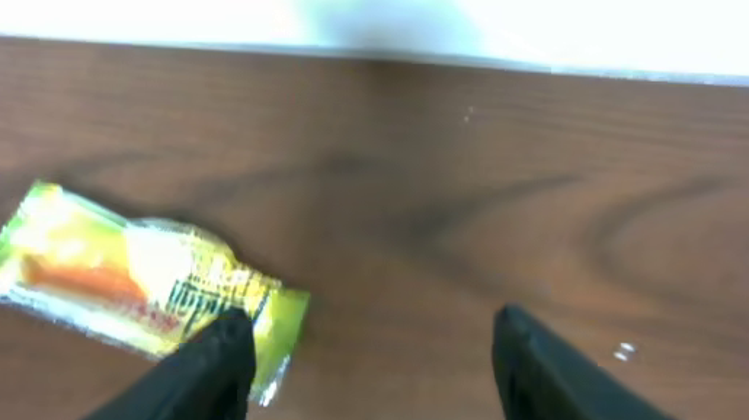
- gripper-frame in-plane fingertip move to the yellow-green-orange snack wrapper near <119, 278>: Left: 10 centimeters, down: 6 centimeters.
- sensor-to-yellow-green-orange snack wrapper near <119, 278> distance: 20 centimeters.
